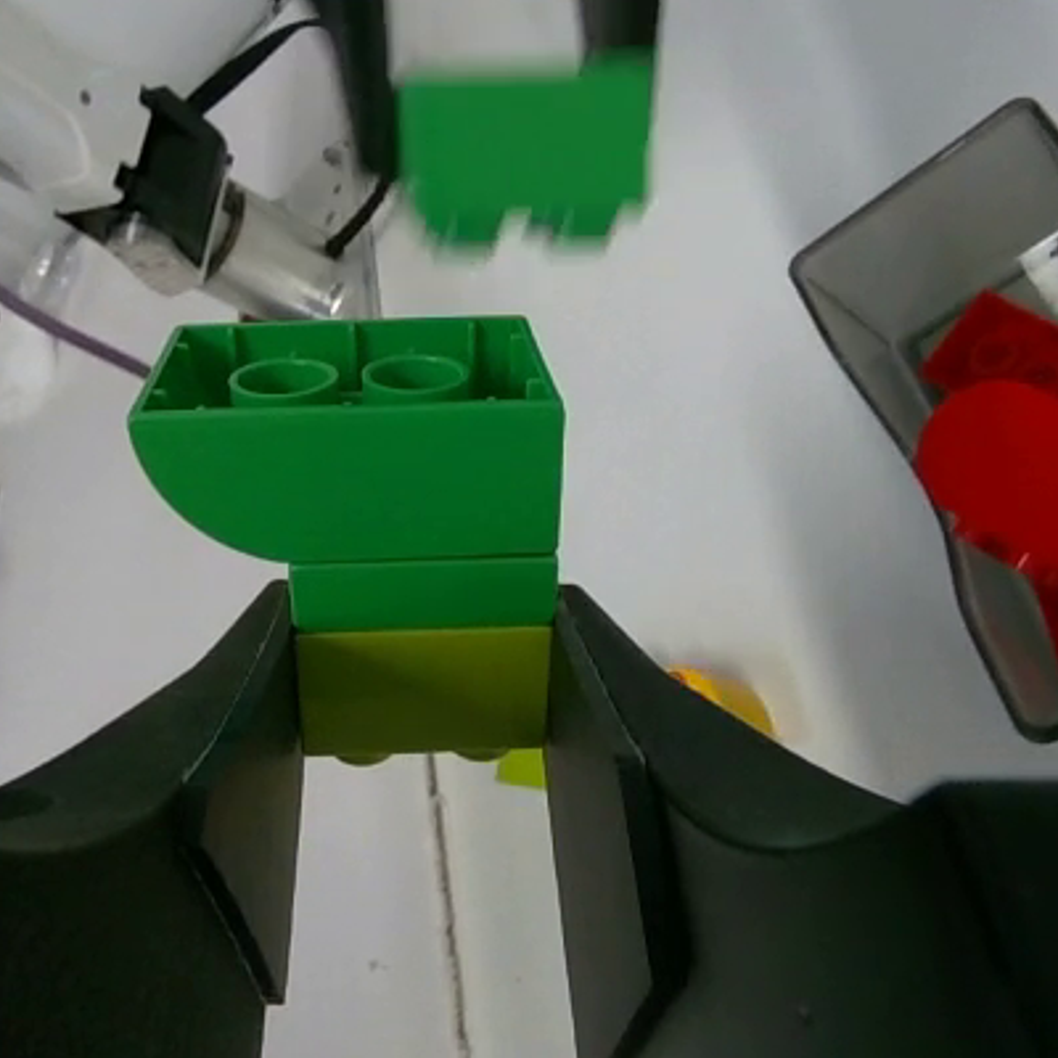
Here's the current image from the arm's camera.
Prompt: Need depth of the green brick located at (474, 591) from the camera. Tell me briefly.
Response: Roughly 12.4 cm from the viewpoint.

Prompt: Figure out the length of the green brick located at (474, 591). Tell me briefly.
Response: Best guess, 3.1 cm.

